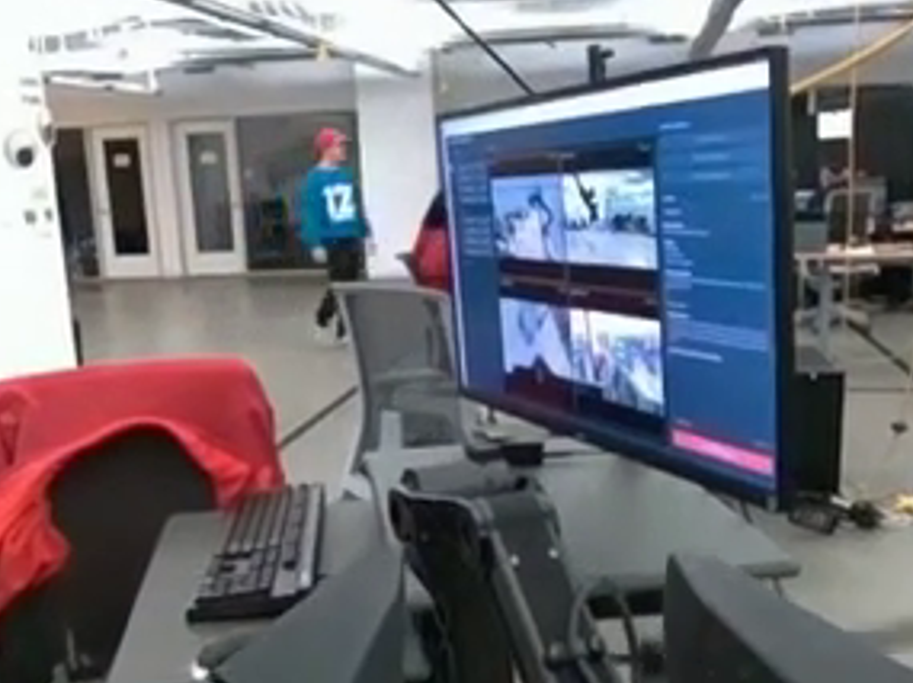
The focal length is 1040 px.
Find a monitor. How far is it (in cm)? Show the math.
Pixel: (616, 187)
Opposite edges: (612, 85), (622, 454)
Span in pixels = √((622 - 612)² + (454 - 85)²) = 369 px
Actual span ≈ 40.4 cm
Distance = focal length · actual span / span in pixels = 1040 · 40.4 / 369 = 113.9 cm
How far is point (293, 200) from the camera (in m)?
5.882
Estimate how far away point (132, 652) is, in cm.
119.4
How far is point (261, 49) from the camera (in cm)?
563.5
